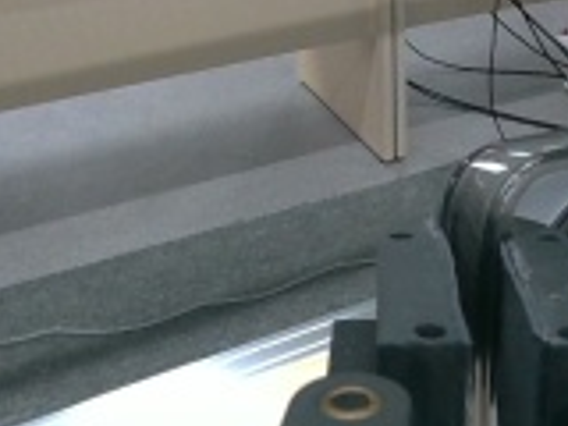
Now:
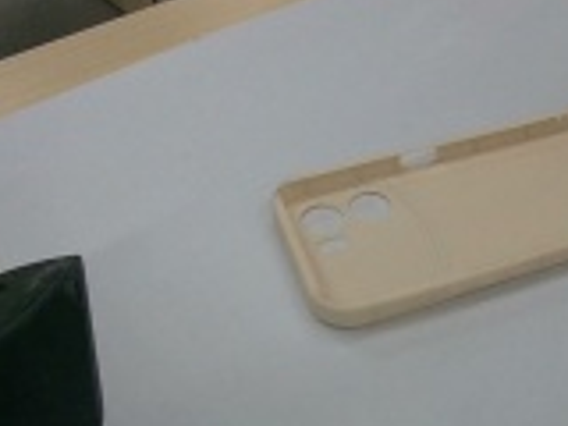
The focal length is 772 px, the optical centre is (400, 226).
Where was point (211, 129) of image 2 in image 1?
out of view
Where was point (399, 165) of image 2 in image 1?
out of view
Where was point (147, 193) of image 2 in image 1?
out of view
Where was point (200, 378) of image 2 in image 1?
out of view
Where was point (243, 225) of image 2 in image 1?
out of view
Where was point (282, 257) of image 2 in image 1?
out of view
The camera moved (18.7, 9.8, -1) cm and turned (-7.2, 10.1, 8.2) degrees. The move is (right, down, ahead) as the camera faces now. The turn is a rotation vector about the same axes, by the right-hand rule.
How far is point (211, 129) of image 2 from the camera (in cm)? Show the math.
In image 1: out of view, so can't triangulate
Depth ~ 37.1 cm
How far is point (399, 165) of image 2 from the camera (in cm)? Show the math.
In image 1: out of view, so can't triangulate
Depth ~ 34.0 cm
